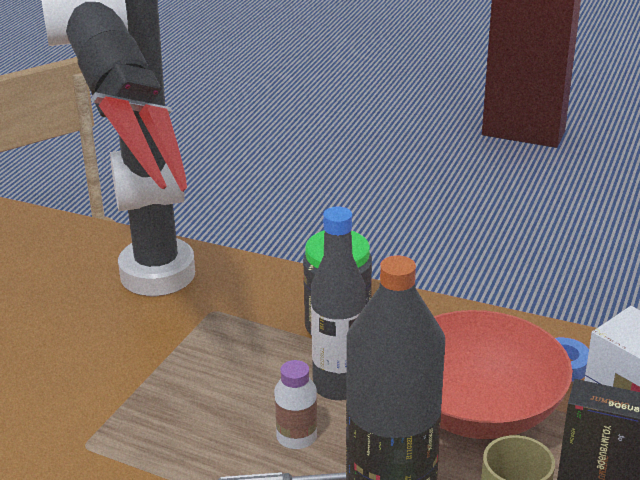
### How far is pixel (530, 464) from where the picture was taken?
1.07 m

### Which one's further back, the bowl at (499, 374) or pixel (10, 233)?
pixel (10, 233)

### Ranking pixel (157, 191) and the bottle at (296, 406) by distance from the camera, which comes out farther?
pixel (157, 191)

### Range to pixel (117, 97)?
1.07 m

